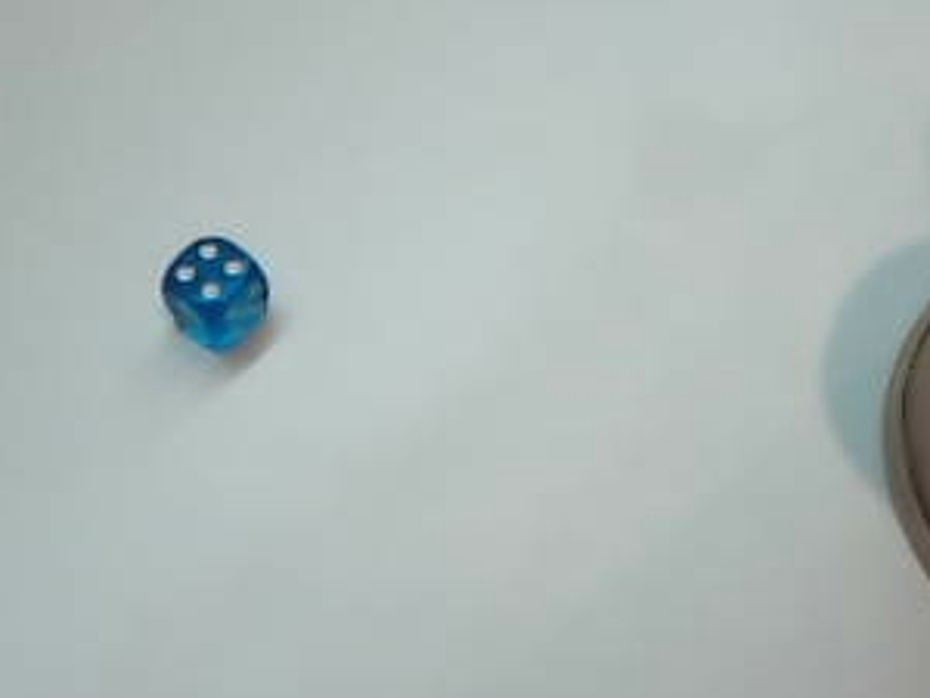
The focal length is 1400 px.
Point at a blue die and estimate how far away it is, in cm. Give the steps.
Pixel: (215, 286)
Edges: (178, 255), (252, 330)
Size in pixels = sqrt((252 - 178)^2 + (330 - 255)^2) = 105 px
Physical size ≈ 1.5 cm
Depth = focal length * physical size / size in pixels = 1400 * 1.5 / 105 = 20.0 cm
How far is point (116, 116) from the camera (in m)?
0.232
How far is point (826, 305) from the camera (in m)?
0.211
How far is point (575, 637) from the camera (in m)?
0.184
